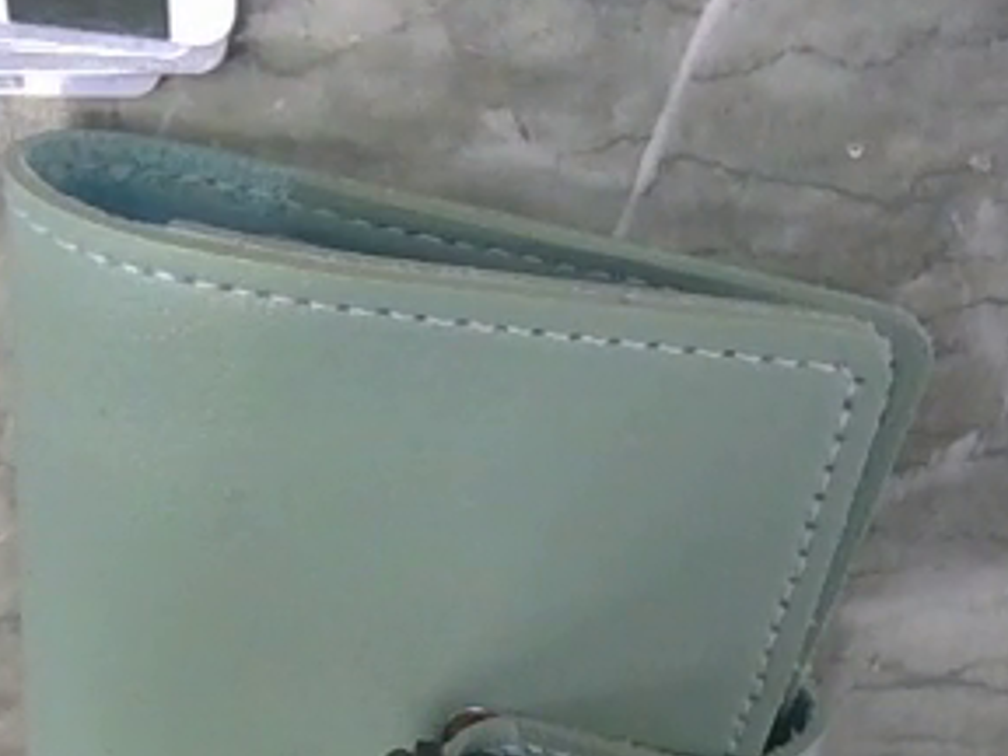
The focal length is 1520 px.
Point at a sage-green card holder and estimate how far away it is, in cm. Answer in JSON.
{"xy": [400, 526], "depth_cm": 13.2}
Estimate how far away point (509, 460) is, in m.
0.128
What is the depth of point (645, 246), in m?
0.131
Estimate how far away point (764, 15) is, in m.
0.120
